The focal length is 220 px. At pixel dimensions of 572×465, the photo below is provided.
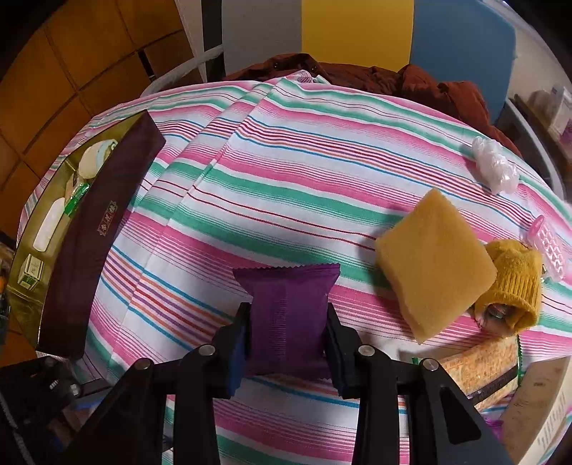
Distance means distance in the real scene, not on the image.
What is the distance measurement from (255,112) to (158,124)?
0.586ft

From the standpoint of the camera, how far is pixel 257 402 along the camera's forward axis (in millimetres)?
107

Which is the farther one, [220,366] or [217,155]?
[217,155]

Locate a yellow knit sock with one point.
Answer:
[514, 286]

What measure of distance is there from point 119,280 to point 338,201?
19.0 cm

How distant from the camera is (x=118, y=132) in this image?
0.206 meters

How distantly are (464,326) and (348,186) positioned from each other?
139 mm

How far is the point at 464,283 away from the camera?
0.266 feet

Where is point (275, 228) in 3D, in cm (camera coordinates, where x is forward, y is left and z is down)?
(15.4, 0.7, -1.6)

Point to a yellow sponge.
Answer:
(434, 263)

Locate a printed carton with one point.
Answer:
[536, 406]

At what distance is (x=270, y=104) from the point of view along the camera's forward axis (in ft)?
0.702

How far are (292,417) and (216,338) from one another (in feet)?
0.227

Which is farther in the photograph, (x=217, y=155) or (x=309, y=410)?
(x=217, y=155)

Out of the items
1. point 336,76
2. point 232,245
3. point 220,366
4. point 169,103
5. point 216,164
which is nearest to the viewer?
point 220,366

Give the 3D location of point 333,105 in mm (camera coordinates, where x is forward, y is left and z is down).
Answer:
(216, -58, -173)

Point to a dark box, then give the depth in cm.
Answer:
(96,236), 14.7 cm

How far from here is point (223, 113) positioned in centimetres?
22.5

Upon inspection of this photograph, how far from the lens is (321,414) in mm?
101

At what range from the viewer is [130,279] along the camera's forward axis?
14.6 centimetres

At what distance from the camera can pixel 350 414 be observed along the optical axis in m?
0.098
